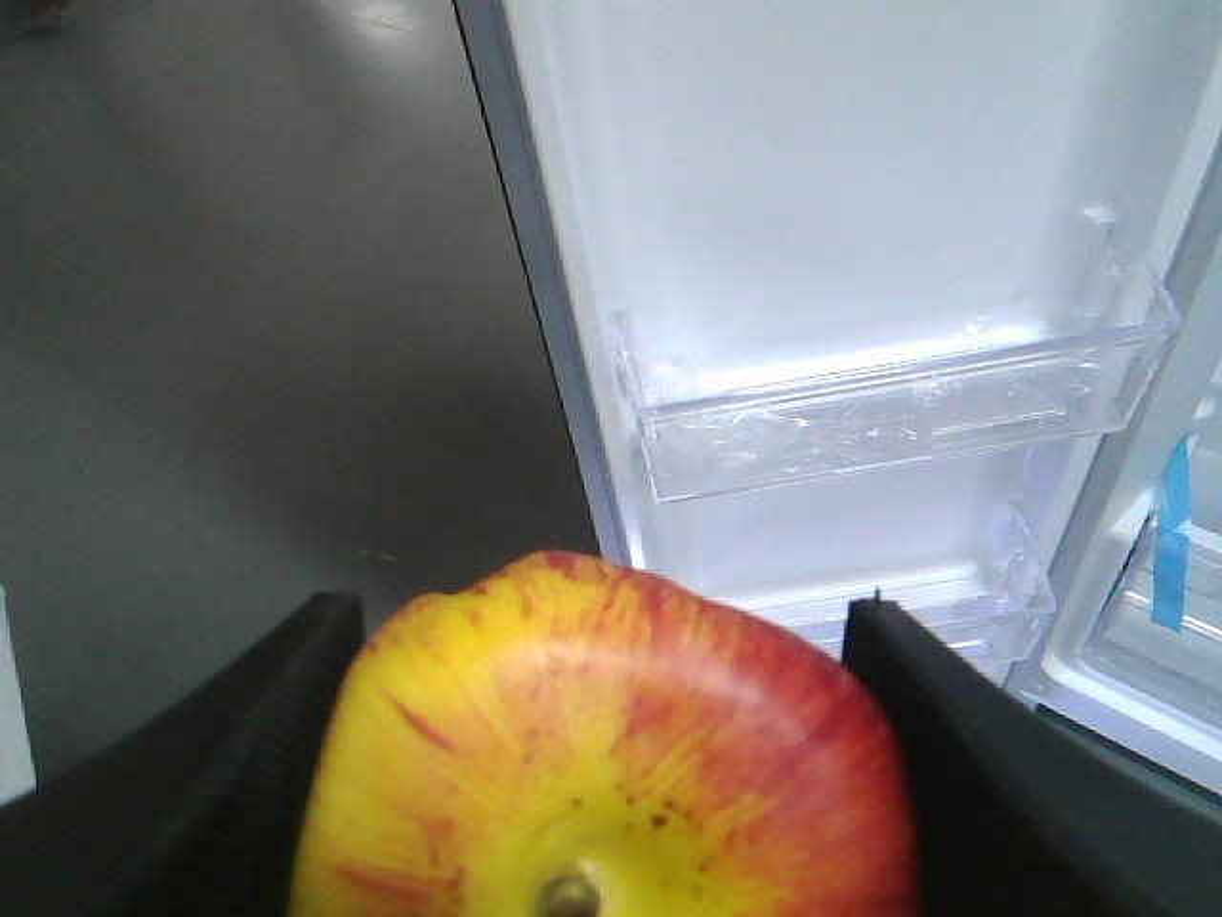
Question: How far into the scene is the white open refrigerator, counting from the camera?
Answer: It's about 53.9 cm away.

